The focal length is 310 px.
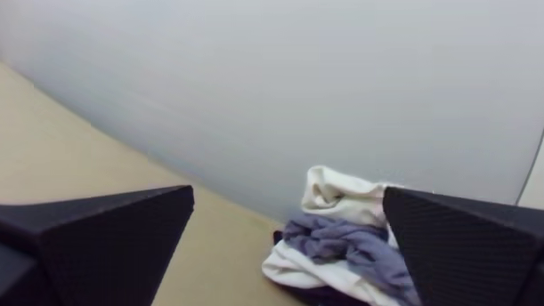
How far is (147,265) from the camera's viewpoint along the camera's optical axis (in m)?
0.078

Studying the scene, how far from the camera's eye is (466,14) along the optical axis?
53.0 centimetres

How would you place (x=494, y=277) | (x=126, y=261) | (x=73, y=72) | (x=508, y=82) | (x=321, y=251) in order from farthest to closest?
(x=73, y=72), (x=508, y=82), (x=321, y=251), (x=126, y=261), (x=494, y=277)

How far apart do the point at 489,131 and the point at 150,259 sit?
727 millimetres

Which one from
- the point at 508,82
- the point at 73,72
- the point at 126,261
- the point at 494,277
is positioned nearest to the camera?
the point at 494,277

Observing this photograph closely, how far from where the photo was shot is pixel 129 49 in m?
0.606

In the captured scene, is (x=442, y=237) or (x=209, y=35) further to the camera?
(x=209, y=35)

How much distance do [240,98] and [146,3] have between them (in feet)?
1.032

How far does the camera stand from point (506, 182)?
1.926ft

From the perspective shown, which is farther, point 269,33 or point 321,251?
point 269,33

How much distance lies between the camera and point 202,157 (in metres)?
0.628

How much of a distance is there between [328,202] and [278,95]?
0.298m

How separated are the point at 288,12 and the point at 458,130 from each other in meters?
0.444

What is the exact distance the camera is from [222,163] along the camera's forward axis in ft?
2.053

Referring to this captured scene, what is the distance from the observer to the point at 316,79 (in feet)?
1.921

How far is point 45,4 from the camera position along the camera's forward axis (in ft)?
1.980

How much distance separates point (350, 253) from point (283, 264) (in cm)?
9.2

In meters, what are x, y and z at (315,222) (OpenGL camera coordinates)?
(0.050, -0.083, -0.352)

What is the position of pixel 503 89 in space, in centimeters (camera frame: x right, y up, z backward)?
(53.8, 13.3, -55.2)

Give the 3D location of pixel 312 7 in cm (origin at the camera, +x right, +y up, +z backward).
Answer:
(8.0, 29.1, -56.1)

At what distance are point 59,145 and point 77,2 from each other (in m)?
0.418

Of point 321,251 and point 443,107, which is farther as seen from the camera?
point 443,107

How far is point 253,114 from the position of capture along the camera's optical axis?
606 millimetres
